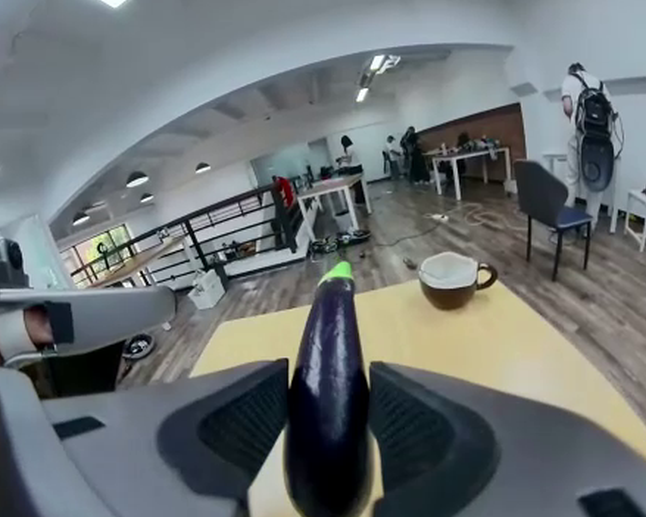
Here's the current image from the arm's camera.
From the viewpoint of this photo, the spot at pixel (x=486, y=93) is 290cm away.
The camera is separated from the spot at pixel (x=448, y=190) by 416cm.
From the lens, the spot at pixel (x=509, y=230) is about 197cm away.
